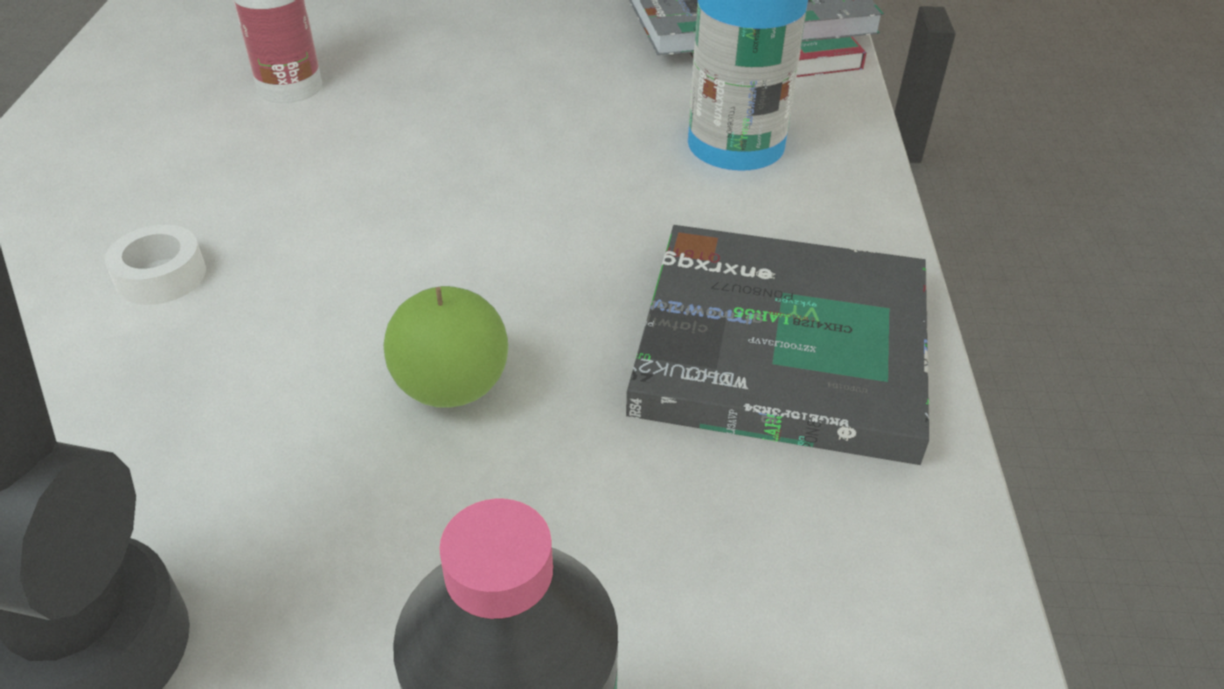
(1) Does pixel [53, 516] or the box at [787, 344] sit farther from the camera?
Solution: the box at [787, 344]
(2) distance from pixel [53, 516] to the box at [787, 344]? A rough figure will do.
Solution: 340 millimetres
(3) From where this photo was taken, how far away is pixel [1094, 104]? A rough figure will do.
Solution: 2221 millimetres
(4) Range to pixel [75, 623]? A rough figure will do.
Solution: 367 millimetres
